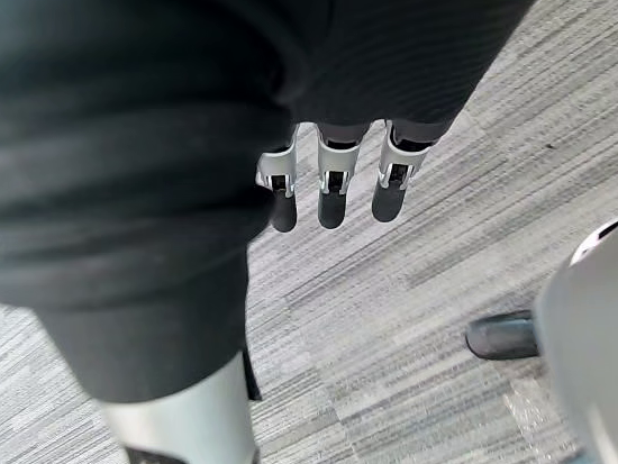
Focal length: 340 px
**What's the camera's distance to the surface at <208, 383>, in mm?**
60 mm

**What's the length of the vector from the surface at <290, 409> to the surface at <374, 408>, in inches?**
6.2 in

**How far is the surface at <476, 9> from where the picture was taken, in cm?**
6.3 cm

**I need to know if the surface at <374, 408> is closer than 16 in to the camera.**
No

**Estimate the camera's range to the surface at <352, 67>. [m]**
0.072 m

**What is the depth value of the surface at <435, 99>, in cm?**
8.8 cm

